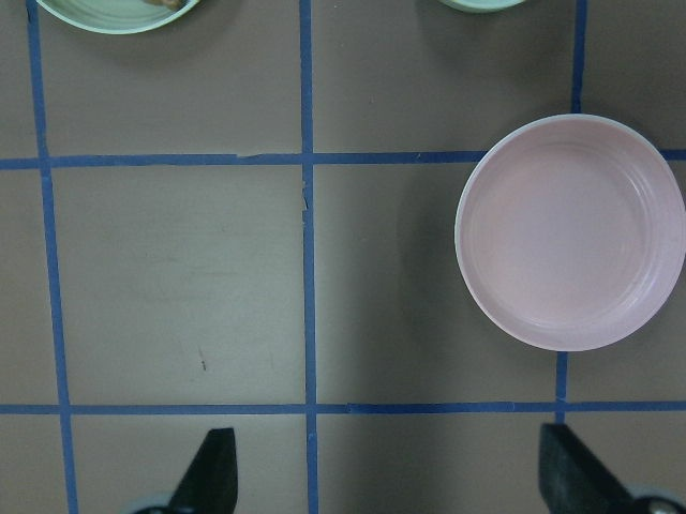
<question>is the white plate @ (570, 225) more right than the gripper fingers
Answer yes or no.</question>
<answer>Yes.</answer>
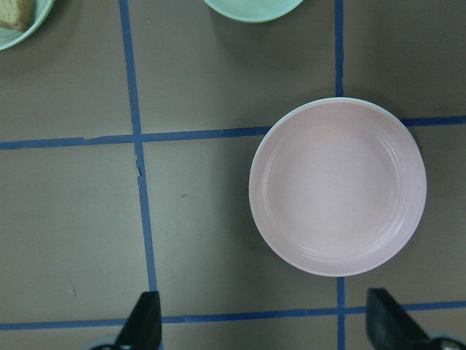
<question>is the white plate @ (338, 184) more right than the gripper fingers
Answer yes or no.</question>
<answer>Yes.</answer>
